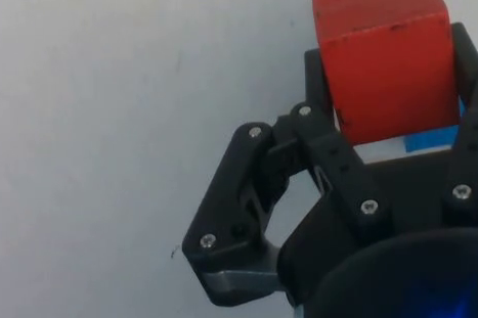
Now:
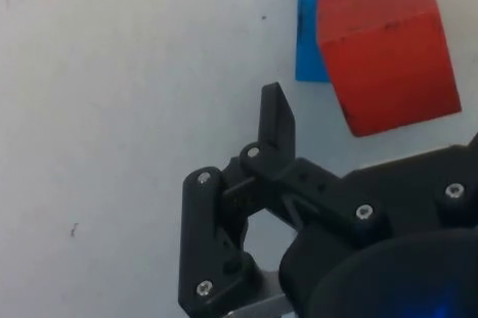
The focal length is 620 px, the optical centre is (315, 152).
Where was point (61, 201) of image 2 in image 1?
[172, 226]
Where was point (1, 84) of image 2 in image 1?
[152, 127]
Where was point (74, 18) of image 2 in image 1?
[227, 85]
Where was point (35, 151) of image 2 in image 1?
[163, 183]
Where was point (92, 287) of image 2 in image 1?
[175, 303]
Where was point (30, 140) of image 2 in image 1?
[161, 174]
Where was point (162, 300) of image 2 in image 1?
out of view
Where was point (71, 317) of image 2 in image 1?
out of view
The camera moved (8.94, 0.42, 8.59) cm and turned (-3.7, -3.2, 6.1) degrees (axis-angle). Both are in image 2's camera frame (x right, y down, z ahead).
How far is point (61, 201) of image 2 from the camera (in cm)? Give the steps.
In image 1: (172, 226)
Lens distortion: small
With the camera's turn undone = (172, 226) rotated by (3.7, 3.2, -6.1) degrees = (215, 198)
Disparity in x = 215 - 61 = 154 px
Pixels from centre = 215 - 315 = -100 px
Depth = (focal length * move right - pixels from centre * move ahead) / disparity = (620 * 8.94 - (-100) * 8.59) / 154 = (5542.8 - (-859)) / 154 = 6401.8 / 154 = 41.6 cm
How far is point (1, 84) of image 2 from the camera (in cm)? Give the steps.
In image 1: (152, 127)
Lens distortion: small
With the camera's turn undone = (152, 127) rotated by (3.7, 3.2, -6.1) degrees = (184, 103)
Disparity in x = 184 - 1 = 183 px
Pixels from centre = 184 - 315 = -131 px
Depth = (focal length * move right - pixels from centre * move ahead) / disparity = (620 * 8.94 - (-131) * 8.59) / 183 = (5542.8 - (-1125.29)) / 183 = 6668.09 / 183 = 36.4 cm
